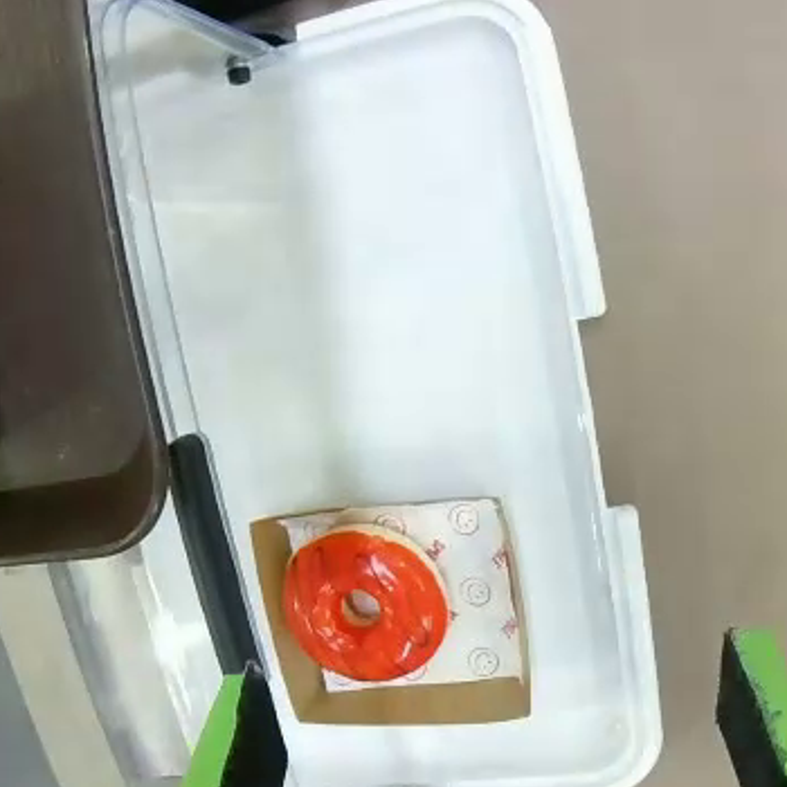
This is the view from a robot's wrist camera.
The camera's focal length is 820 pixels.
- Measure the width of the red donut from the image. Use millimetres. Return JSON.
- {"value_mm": 86}
